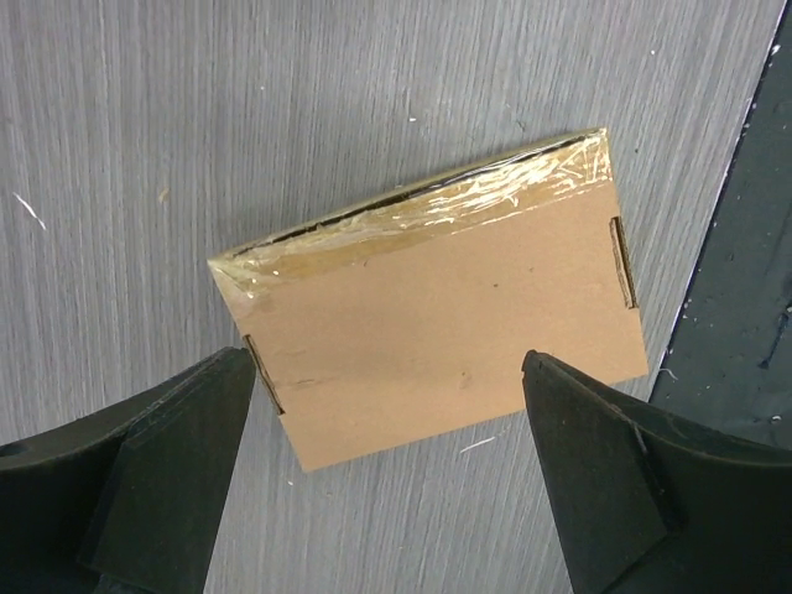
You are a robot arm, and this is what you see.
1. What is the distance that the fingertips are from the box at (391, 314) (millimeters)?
Looks like 100 mm.
